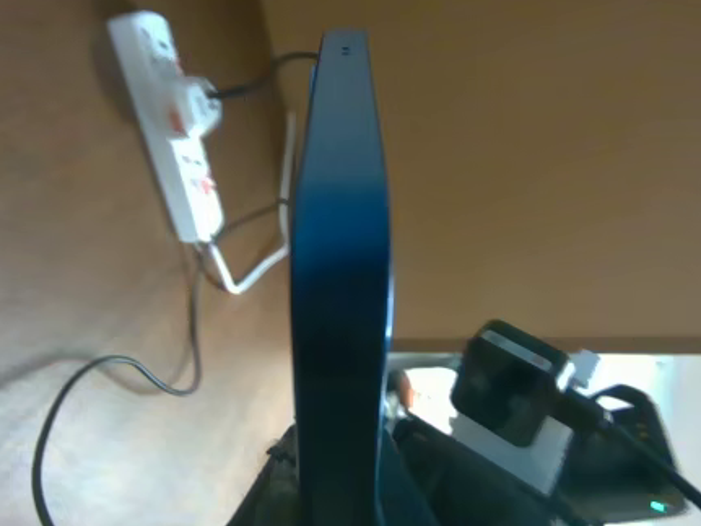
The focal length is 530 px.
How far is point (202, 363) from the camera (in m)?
0.541
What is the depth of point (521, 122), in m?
0.771
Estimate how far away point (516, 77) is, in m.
0.747
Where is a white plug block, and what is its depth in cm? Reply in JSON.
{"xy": [176, 109], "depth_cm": 44.0}
